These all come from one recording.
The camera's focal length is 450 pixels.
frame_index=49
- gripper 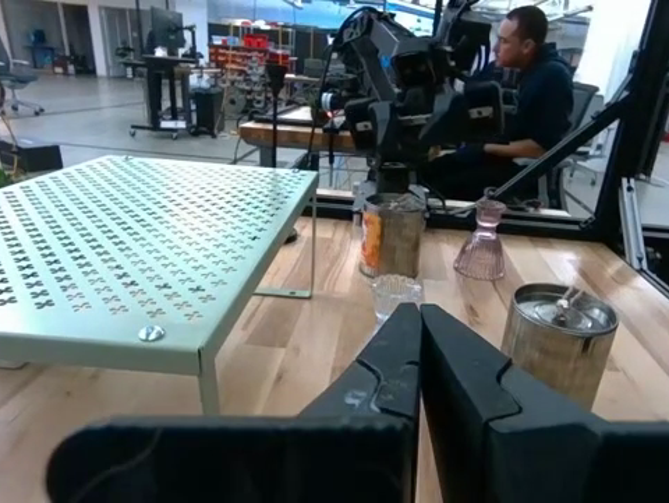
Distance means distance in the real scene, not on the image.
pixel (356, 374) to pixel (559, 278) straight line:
68.4 cm
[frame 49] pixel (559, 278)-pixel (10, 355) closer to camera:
pixel (10, 355)
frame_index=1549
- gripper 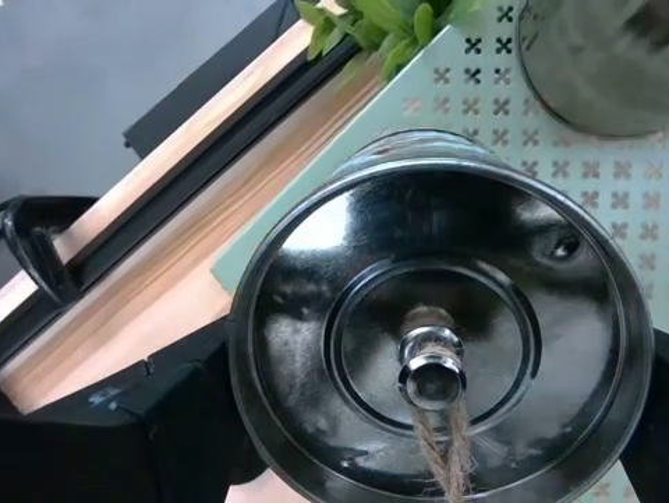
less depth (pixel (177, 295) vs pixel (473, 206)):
pixel (473, 206)
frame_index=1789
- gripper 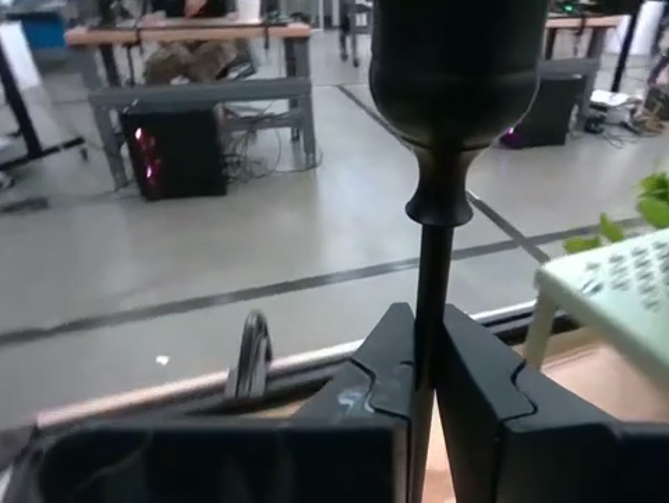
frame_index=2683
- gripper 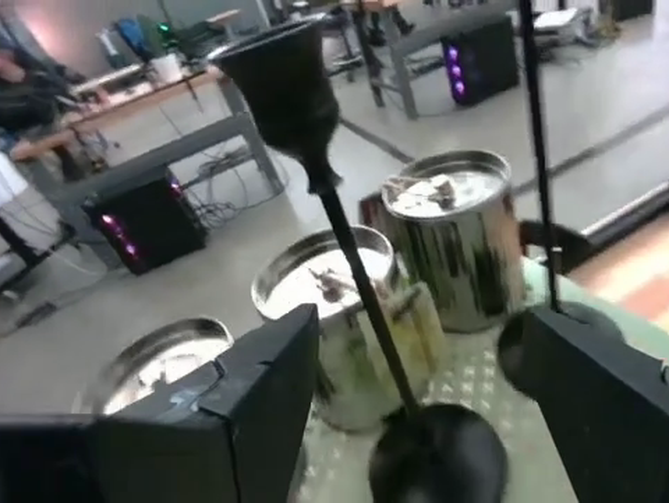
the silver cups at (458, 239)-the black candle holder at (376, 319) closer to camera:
the black candle holder
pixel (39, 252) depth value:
311.2 cm
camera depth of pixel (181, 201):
249.6 cm
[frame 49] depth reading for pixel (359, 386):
6.7 cm
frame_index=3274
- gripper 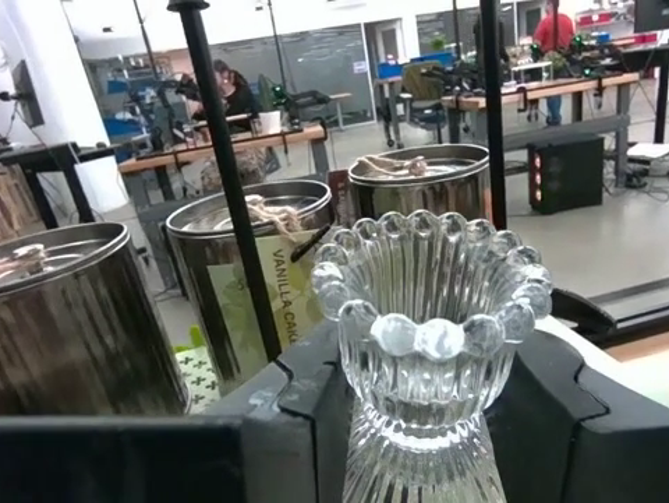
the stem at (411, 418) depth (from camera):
7.9 cm
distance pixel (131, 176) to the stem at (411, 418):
279.5 cm
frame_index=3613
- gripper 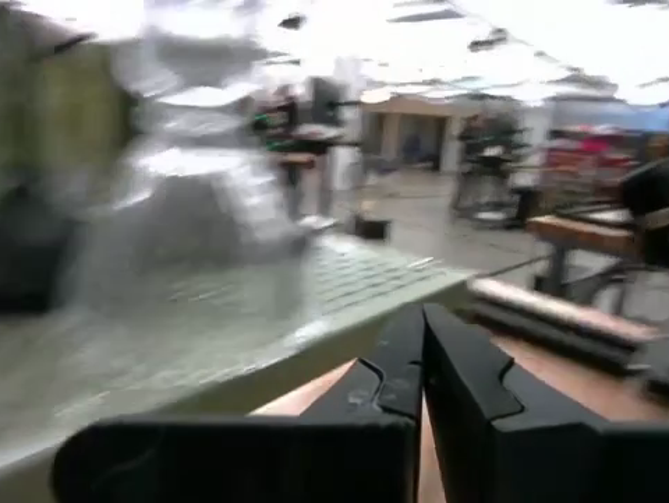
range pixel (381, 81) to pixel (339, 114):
87.0 cm
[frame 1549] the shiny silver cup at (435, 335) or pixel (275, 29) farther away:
pixel (275, 29)
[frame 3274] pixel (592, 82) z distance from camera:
277.2 cm
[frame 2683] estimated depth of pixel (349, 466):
24.6 cm
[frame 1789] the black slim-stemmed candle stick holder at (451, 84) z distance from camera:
7.2 cm
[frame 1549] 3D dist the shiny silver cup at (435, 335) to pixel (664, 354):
4.0 cm
